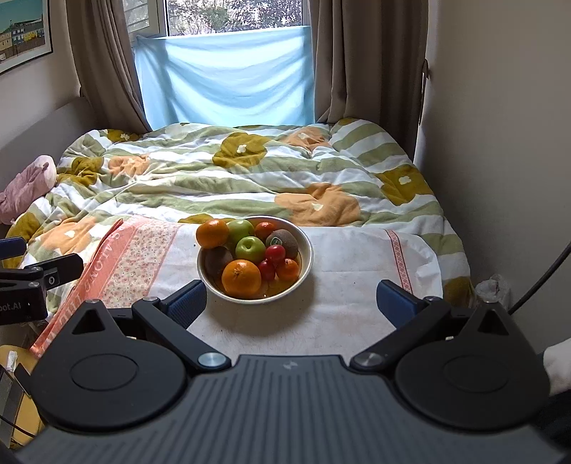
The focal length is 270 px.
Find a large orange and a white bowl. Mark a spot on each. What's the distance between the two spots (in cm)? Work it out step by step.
Large orange: pixel (241, 276), depth ≈ 38.6 cm
White bowl: pixel (306, 250), depth ≈ 46.5 cm
Gap in the image plane ≈ 10.6 cm
Depth gap = 46.5 - 38.6 = 7.9 cm
Distance = √(gap in the image plane² + depth gap²) = √(10.6² + 7.9²) = 13.2 cm
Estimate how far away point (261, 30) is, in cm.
125.7
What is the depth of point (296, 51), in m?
1.33
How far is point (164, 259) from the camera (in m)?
0.48
